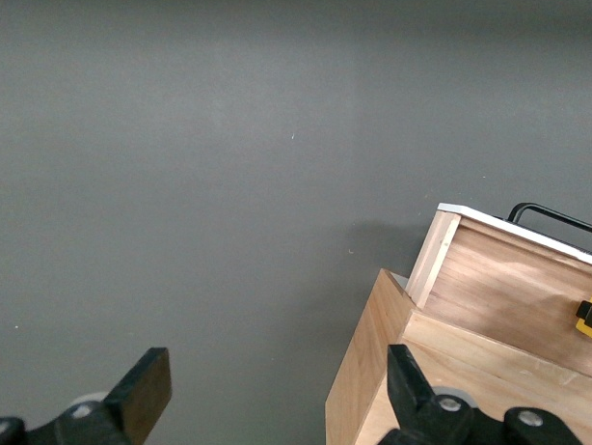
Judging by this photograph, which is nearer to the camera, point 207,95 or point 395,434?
point 395,434

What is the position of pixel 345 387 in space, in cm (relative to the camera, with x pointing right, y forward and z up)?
(7.3, 54.2, -24.3)

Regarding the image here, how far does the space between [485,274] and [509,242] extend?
0.052 metres

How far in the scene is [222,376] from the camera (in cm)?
64.2

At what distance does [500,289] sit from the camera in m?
0.462

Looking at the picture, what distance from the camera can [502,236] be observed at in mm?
428

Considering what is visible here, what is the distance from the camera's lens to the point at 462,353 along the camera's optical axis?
1.287ft

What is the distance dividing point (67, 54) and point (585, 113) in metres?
0.806

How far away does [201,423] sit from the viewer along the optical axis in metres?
0.655

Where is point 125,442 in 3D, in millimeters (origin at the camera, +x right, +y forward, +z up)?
(-40, 87, -52)

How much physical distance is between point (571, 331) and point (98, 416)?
1.794 feet

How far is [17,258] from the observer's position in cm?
63.8

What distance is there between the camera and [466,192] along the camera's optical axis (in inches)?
22.96

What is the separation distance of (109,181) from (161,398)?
549mm

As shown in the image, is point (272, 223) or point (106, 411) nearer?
point (106, 411)

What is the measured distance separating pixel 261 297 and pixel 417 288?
0.897 feet

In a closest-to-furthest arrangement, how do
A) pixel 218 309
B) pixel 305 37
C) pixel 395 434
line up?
pixel 395 434, pixel 305 37, pixel 218 309

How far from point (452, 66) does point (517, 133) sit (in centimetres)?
14.4

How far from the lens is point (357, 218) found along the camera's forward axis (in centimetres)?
59.7

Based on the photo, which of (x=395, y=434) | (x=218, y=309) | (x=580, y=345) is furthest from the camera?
(x=218, y=309)

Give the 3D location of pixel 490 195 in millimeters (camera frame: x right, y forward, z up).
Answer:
(307, 581, 43)

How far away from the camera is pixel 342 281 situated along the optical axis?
610 mm

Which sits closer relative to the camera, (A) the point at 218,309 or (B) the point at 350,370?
(B) the point at 350,370
